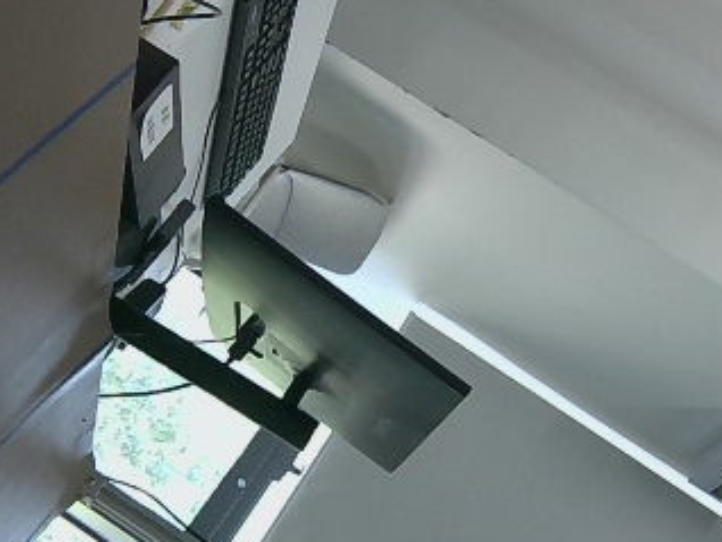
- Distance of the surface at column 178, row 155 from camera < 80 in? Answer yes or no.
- Yes.
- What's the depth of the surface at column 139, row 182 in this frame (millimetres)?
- About 1036 mm.
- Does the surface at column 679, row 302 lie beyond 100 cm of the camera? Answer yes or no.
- Yes.
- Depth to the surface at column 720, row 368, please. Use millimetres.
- It's about 2500 mm away.
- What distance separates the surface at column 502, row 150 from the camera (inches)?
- That's 93.8 in.
